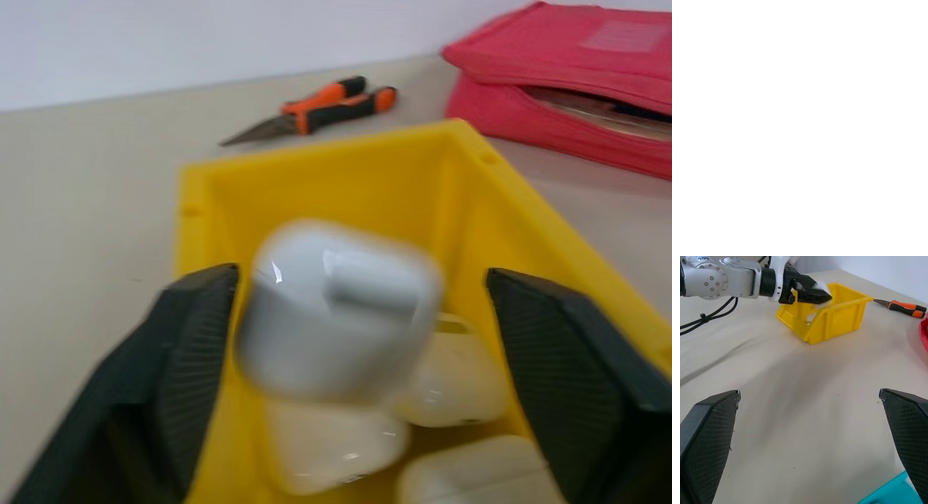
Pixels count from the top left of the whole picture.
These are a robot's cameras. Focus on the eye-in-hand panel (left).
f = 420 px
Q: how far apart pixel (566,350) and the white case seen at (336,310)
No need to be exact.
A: about 4 centimeters
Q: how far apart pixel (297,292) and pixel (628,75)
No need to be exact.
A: about 31 centimeters
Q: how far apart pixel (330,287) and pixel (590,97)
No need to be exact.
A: about 30 centimeters
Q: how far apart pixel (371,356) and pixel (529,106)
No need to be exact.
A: about 30 centimeters
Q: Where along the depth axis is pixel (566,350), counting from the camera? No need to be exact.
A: about 7 centimeters
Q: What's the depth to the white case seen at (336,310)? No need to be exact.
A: about 8 centimeters
